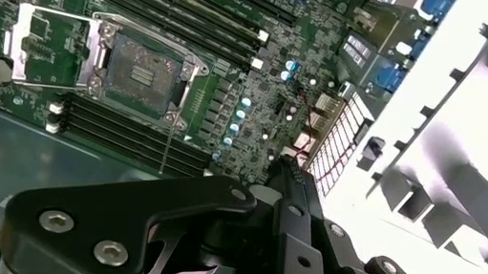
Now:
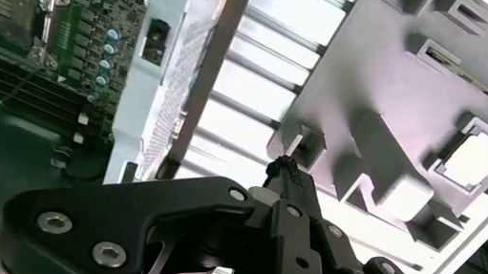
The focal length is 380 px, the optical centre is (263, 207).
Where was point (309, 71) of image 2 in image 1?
[415, 130]
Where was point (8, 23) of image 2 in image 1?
[147, 91]
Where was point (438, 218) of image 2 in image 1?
out of view
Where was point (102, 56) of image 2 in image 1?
[230, 119]
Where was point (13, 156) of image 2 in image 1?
hidden
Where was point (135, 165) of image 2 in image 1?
hidden
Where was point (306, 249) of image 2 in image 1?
on the gripper
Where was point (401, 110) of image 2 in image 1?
out of view
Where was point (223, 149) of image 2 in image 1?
hidden
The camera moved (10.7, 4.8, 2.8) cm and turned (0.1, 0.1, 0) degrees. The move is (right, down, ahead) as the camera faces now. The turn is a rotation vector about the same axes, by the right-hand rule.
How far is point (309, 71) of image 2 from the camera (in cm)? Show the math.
Match in image 1: (415, 130)
Lens distortion: small
With the camera's turn undone = (415, 130) rotated by (-0.1, -0.1, 0) degrees = (414, 131)
Disparity in x = 414 - 309 = 105 px
Pixels from centre = 414 - 263 = 151 px
Depth = (focal length × move right - pixels from centre × move ahead) / disparity = (380 × 10.7 - 151 × 2.8) / 105 = (4066 - 422.8) / 105 = 3643.2 / 105 = 34.7 cm
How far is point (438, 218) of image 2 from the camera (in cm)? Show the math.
Match in image 1: out of view, so can't triangulate
Estimated depth ≈ 36.6 cm
